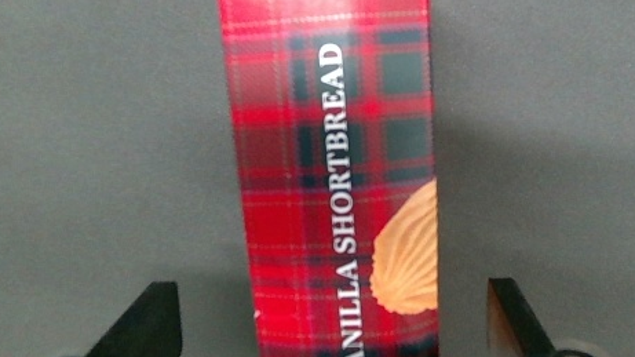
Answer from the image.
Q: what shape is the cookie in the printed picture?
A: it's shaped like a ridged seashell.
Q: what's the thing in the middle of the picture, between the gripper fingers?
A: it's a red plaid box of vanilla shortbread.
Q: Give me the fingertip distance to the plaid box at 336,160.
A: Approximately 7.1 centimetres.
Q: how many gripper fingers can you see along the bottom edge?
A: two
